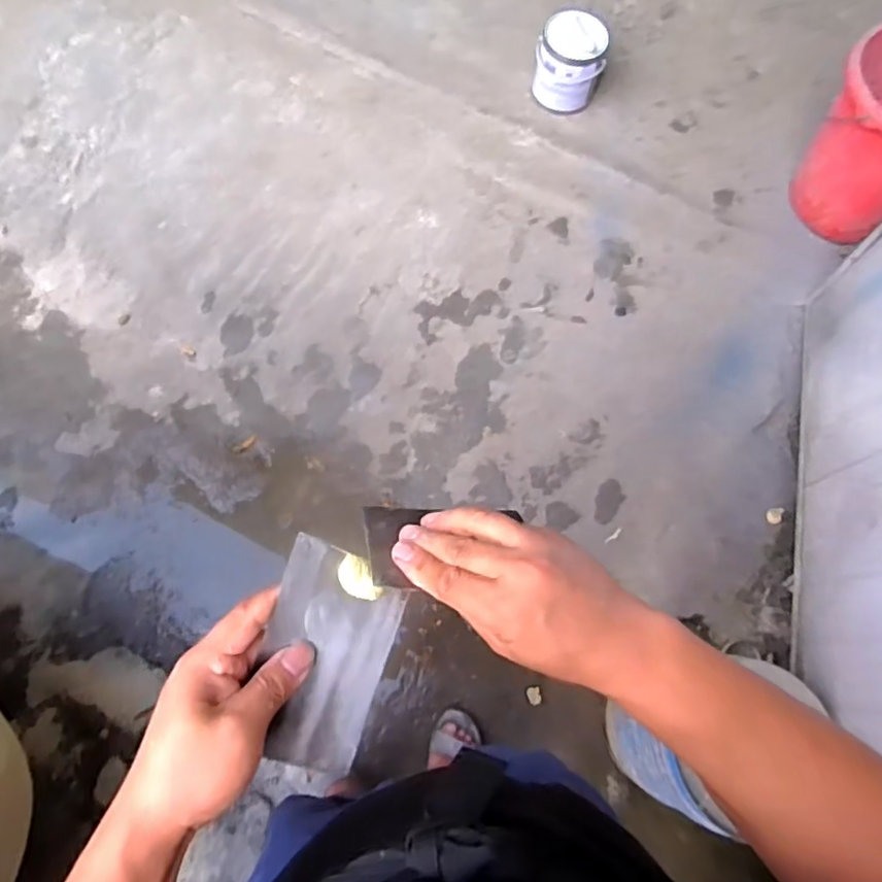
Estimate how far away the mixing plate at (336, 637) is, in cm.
36.1
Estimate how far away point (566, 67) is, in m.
1.442
